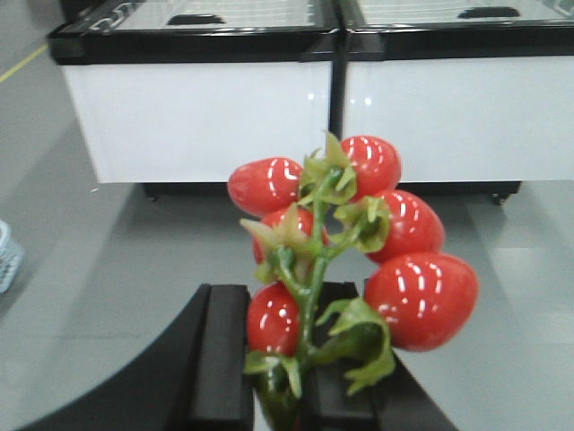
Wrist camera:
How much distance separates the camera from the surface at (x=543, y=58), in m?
1.190
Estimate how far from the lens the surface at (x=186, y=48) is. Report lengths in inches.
48.4
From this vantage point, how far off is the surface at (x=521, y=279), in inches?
60.0
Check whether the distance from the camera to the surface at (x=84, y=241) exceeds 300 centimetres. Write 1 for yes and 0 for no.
0
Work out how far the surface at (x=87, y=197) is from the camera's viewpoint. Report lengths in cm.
205.6
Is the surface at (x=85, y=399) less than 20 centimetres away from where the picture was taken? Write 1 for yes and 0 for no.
1
